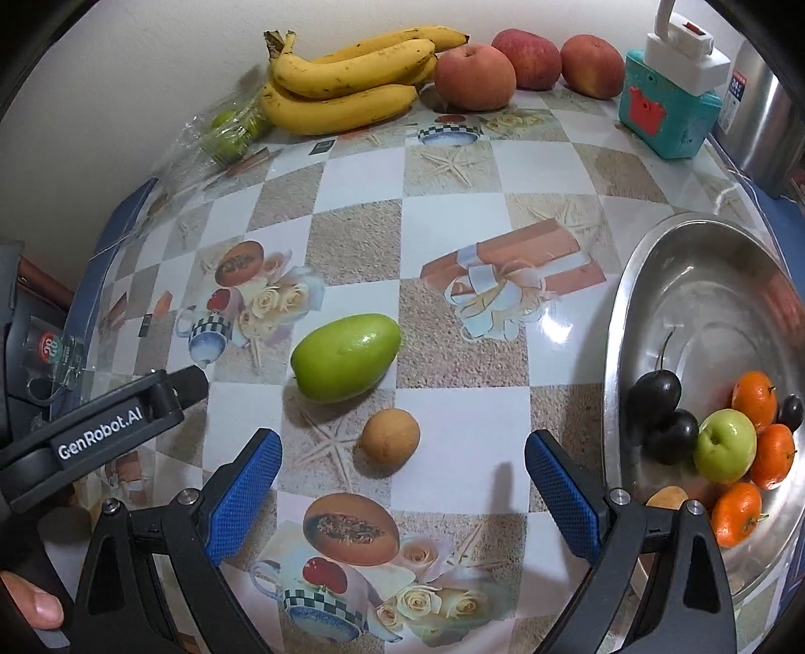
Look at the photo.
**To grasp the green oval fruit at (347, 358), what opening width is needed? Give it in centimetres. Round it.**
About 4 centimetres

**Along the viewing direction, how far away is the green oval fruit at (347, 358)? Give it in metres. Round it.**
About 0.13 metres

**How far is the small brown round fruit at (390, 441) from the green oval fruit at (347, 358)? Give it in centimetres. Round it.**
About 4 centimetres

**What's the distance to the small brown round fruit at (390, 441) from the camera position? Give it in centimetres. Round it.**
About 13 centimetres

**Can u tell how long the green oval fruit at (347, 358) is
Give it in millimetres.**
About 52 millimetres

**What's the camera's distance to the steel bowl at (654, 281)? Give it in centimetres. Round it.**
About 12 centimetres

